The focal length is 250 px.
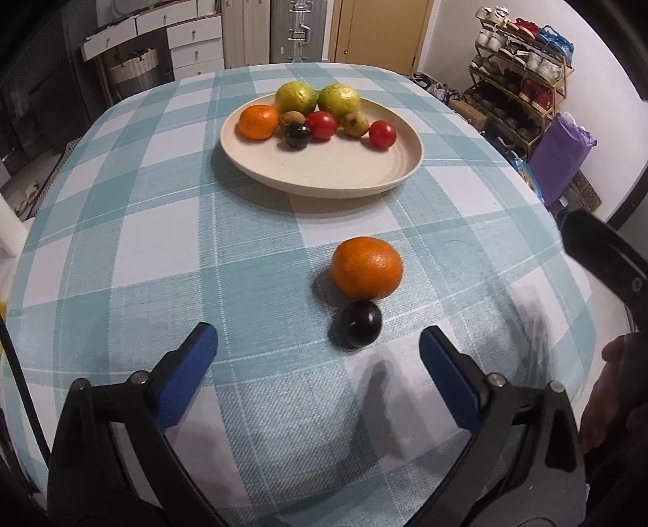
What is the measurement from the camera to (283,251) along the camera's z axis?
16.7cm

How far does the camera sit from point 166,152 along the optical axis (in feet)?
0.738

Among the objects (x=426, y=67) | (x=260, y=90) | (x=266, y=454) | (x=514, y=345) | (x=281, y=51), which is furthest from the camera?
(x=426, y=67)

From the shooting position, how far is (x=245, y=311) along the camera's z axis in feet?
0.465

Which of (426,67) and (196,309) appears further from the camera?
(426,67)

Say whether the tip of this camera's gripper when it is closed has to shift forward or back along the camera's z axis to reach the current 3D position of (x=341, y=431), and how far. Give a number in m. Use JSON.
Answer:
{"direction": "back", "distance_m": 0.023}

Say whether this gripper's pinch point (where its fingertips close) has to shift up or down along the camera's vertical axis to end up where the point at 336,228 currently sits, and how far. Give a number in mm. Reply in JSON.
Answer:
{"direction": "up", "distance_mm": 54}

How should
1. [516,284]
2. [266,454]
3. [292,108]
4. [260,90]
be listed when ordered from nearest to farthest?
[266,454] < [516,284] < [292,108] < [260,90]

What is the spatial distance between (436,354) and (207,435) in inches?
4.86

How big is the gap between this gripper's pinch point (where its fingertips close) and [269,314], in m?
0.031

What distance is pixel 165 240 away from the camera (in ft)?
0.536

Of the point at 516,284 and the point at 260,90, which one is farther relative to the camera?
the point at 260,90

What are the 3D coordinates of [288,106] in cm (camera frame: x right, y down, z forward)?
(-3.0, -15.3, 22.8)

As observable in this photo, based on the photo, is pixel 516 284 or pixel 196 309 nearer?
pixel 196 309

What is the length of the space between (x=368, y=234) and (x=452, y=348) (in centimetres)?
11.1

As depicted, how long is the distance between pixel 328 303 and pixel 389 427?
0.276 feet

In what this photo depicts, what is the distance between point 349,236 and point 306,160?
9.0 cm

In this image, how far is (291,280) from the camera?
0.155 m

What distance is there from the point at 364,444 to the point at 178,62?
1842mm

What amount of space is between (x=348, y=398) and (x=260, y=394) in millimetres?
48

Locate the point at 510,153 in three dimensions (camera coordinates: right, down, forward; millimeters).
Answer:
(1204, -626, 1122)

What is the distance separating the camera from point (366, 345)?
0.136 metres

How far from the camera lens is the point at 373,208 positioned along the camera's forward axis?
19.5 cm

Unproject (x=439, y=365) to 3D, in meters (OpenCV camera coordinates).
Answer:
(0.050, 0.046, 0.087)

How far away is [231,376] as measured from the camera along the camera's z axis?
4.71 inches

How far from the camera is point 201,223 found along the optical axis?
0.174 meters

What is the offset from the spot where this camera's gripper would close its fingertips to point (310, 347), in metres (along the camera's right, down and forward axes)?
(-0.004, 0.018, 0.003)
